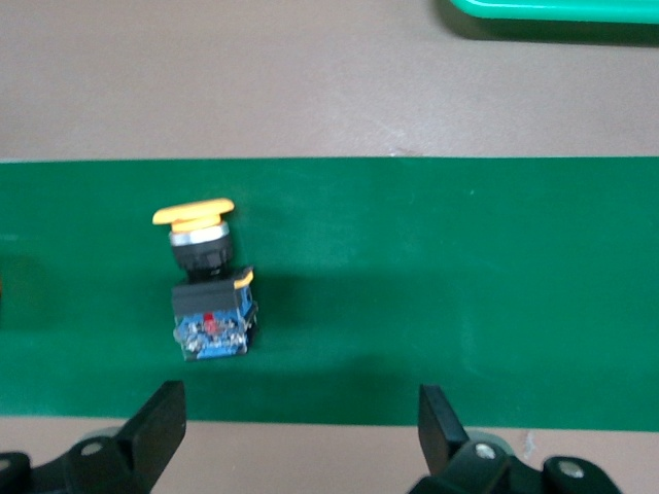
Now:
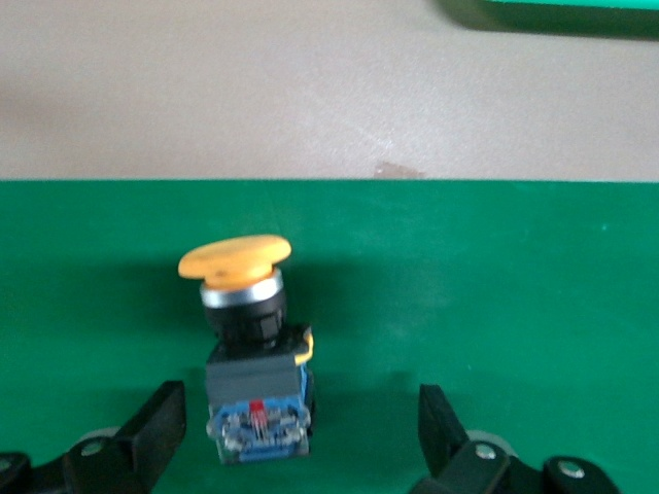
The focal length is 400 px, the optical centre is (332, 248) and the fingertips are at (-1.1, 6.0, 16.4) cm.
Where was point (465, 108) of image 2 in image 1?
[463, 103]
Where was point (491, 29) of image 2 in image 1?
[484, 38]
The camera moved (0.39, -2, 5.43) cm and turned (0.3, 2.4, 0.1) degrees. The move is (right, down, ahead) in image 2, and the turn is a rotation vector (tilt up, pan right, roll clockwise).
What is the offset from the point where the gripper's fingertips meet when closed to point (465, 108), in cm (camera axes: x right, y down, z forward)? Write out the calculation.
Match in image 1: (463, 103)
Lens distortion: small
Without the rotation = (463, 103) rotated by (-0.3, -2.4, -0.1) degrees = (444, 107)
Disparity in x = 444 − 465 = -21 px
Pixels from centre = 444 − 332 = 112 px
Depth = (focal length × move right − pixels from centre × move ahead) ÷ disparity = (400 × 0.39 − 112 × 5.43) ÷ (-21) = (156 − 608.16) ÷ (-21) = -452.16 ÷ (-21) = 21.5 cm
Right of the camera ≈ 7.3 cm
Down from the camera ≈ -7.6 cm
Offset = (right, down, depth) − fingertips = (7.3, -7.6, 21.5) − (-1.1, 6.0, 16.4) = (8.4, -13.6, 5.1) cm
Would closing now pinch that exact spot? no
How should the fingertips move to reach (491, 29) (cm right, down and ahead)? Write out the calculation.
Match in image 1: (484, 38)
Lens distortion: small
Without the rotation = (484, 38) rotated by (-0.3, -2.4, -0.1) degrees = (464, 43)
Disparity in x = 464 − 491 = -27 px
Pixels from centre = 464 − 332 = 132 px
Depth = (focal length × move right − pixels from centre × move ahead) ÷ disparity = (400 × 0.39 − 132 × 5.43) ÷ (-27) = (156 − 716.76) ÷ (-27) = -560.76 ÷ (-27) = 20.8 cm
Right of the camera ≈ 8.4 cm
Down from the camera ≈ -11.6 cm
Offset = (right, down, depth) − fingertips = (8.4, -11.6, 20.8) − (-1.1, 6.0, 16.4) = (9.5, -17.6, 4.4) cm
Would closing now pinch that exact spot? no
